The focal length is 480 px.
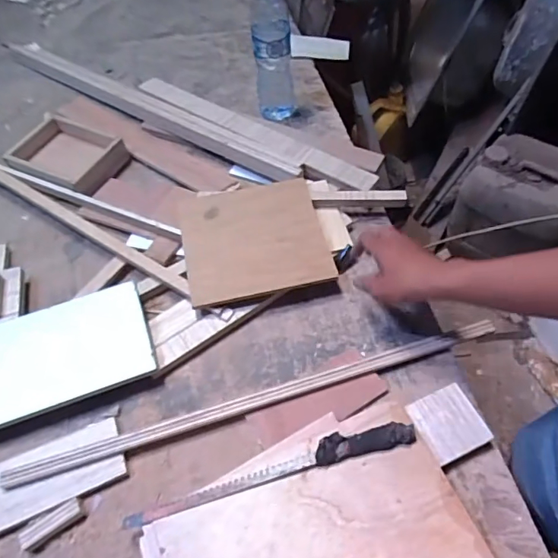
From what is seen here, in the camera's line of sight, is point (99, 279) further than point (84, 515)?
Yes

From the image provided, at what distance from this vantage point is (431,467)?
0.522 m

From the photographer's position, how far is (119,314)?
637 millimetres

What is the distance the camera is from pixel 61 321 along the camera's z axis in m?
0.647

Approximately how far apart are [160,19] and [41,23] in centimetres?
31.5

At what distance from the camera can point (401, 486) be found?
509mm

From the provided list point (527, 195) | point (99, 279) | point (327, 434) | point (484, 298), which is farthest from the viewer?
point (527, 195)

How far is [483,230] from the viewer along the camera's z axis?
1.283 meters

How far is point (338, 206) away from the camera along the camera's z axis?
0.744 metres

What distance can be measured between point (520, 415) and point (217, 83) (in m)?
1.192

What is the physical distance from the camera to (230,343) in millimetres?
647

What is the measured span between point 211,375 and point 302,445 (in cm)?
15.8

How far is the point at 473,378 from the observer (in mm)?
1401

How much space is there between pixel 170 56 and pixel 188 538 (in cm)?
101.0

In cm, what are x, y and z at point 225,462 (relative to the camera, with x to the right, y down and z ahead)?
(-6.4, 21.8, 57.0)

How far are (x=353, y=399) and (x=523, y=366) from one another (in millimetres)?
1041

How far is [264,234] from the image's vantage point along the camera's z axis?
0.697 metres

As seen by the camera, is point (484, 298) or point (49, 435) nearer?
point (484, 298)

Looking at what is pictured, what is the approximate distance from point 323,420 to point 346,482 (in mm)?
73

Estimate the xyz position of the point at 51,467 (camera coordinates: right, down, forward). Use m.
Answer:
(-0.262, 0.217, 0.556)

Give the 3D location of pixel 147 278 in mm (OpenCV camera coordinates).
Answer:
(-192, -1, 704)

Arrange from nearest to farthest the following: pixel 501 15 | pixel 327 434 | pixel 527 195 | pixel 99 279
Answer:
pixel 327 434, pixel 99 279, pixel 527 195, pixel 501 15

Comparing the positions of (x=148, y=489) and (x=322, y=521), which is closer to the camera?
(x=322, y=521)
